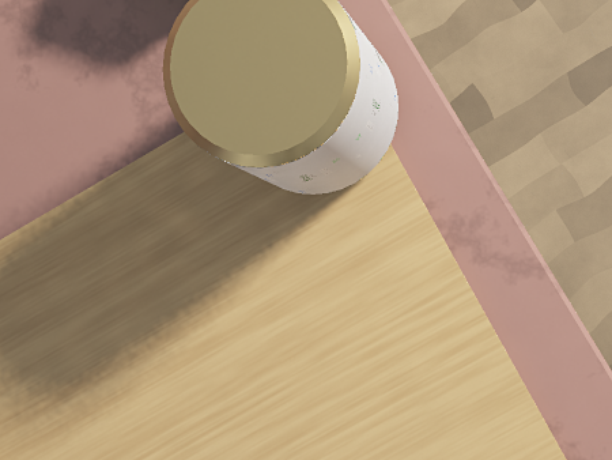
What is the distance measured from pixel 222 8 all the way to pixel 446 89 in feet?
3.215

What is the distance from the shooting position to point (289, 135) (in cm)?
53.1

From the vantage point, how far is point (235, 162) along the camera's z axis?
0.538 metres

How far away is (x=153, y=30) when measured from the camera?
66.3 cm

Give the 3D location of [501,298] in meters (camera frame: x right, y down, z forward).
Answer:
(0.084, 0.029, 0.624)

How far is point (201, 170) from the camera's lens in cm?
65.1

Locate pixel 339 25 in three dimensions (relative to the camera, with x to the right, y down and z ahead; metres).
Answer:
(0.012, -0.074, 0.530)

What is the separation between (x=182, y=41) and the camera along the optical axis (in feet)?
1.777

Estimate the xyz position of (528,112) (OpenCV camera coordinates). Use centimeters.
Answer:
(22.7, -12.0, 148.3)

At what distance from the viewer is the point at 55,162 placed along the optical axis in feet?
2.192

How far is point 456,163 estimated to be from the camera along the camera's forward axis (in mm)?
632

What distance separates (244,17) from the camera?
538mm

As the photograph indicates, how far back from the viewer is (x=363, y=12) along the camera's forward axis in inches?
25.38
